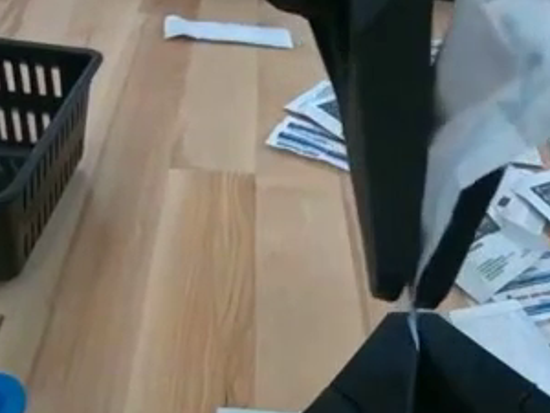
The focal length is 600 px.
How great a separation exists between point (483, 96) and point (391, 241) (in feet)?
0.094

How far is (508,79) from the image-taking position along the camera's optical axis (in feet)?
0.284

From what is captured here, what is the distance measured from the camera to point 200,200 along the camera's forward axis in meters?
0.299

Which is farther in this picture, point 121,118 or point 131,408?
point 121,118

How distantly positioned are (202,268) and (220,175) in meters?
0.069

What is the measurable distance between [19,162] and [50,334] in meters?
0.110

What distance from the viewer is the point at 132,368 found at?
222 mm

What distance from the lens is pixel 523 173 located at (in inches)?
13.15

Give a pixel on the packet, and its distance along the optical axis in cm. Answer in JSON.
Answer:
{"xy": [501, 66], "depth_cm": 8.7}

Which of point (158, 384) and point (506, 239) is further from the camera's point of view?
point (506, 239)

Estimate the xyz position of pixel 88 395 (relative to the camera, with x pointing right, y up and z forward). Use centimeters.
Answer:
(-6.3, -6.5, 21.2)

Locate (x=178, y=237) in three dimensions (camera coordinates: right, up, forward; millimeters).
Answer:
(-42, -14, 278)

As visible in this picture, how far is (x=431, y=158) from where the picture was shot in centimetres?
9.6

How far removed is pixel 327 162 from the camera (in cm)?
33.2

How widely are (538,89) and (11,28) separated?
1.369ft

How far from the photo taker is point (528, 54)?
84mm

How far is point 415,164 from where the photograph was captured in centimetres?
9.6

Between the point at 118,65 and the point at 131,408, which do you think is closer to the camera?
the point at 131,408
